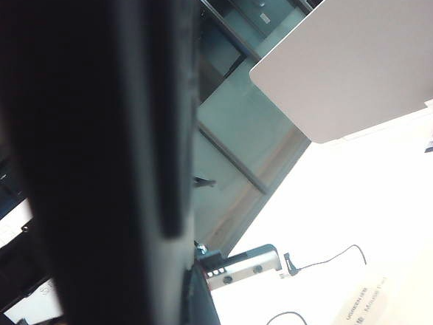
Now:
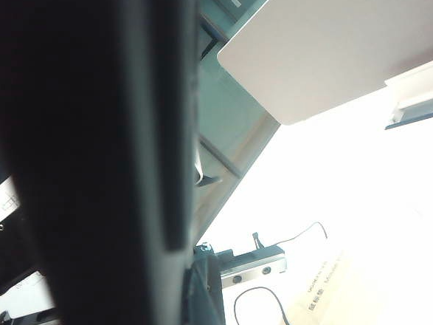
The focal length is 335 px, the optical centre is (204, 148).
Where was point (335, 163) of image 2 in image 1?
[372, 184]
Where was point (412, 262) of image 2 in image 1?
out of view
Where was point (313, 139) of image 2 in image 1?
[348, 158]
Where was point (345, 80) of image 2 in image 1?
[382, 99]
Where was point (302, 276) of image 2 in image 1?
[337, 301]
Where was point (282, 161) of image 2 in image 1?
[314, 180]
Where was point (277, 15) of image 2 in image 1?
[313, 34]
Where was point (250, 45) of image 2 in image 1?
[284, 63]
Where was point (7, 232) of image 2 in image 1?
moved
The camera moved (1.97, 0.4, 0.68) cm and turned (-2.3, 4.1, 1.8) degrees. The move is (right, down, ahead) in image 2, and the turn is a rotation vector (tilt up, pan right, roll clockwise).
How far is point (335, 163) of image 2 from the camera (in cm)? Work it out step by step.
Same point in image 1: (372, 184)
Lens distortion: small
Without the rotation = (372, 184) rotated by (2.3, -4.1, -1.8) degrees = (343, 165)
Parallax in x = 343 - 335 = 8 px, too small to triangulate
Depth ≈ 70.5 cm
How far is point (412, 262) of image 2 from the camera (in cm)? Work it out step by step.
Same point in image 1: out of view, so can't triangulate
Depth ≈ 40.5 cm
